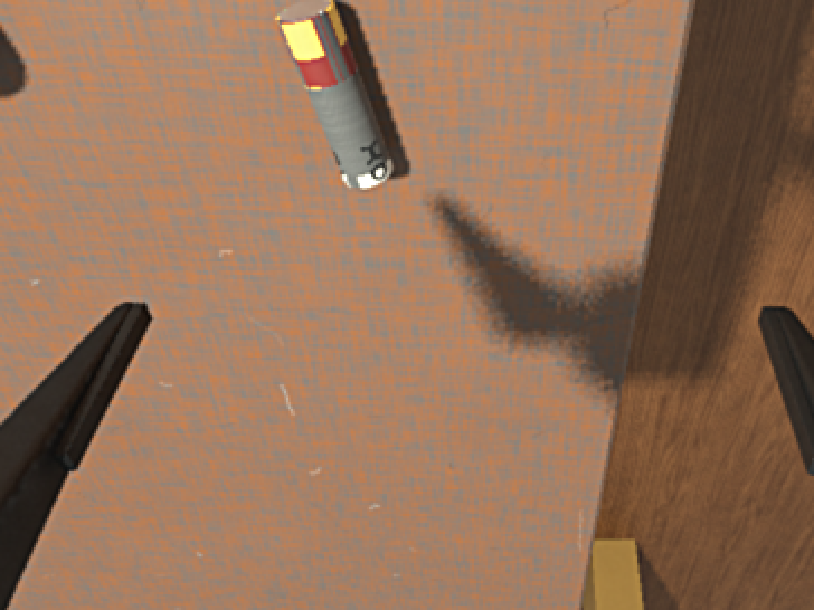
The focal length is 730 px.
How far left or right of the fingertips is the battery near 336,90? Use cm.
The left/right gap between the gripper fingers and the battery near 336,90 measures 3.5 centimeters to the left.
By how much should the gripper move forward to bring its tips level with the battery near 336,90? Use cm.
In the gripper's forward direction, the gap from the tips to the battery near 336,90 measures 7.6 centimeters.
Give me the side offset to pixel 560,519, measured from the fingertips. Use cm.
Taken left-right from the claw, pixel 560,519 is located 3.1 centimeters to the right.
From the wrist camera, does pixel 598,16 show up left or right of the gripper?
The lateral correction needed for pixel 598,16 is to the right.
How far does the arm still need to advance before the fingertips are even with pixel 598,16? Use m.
The gripper's remaining advance to be level with pixel 598,16 is 0.089 meters.
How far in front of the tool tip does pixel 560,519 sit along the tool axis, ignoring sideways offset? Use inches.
The axial distance from the jaws to pixel 560,519 is 3.2 inches.
